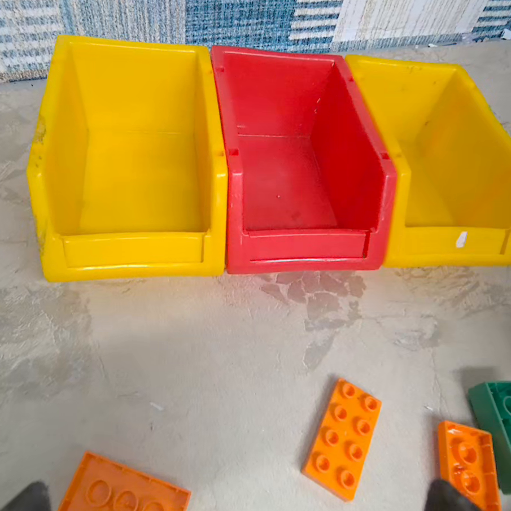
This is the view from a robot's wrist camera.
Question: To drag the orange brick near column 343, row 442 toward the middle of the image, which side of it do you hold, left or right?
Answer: left

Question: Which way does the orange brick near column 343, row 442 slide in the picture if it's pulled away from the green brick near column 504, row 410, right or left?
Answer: left

